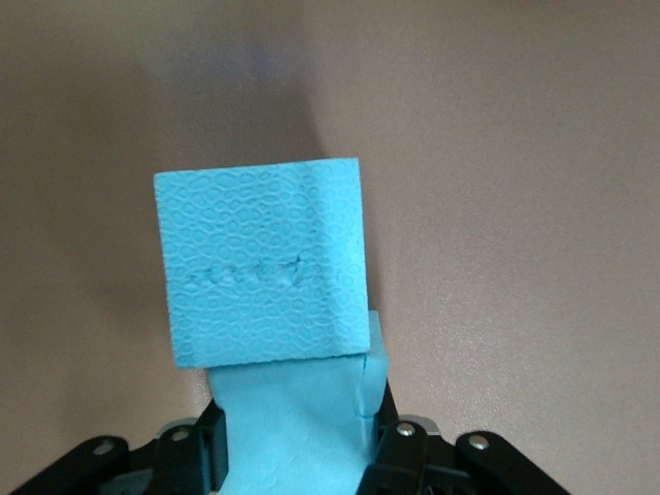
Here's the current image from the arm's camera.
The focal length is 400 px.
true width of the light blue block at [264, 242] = 6.0 centimeters
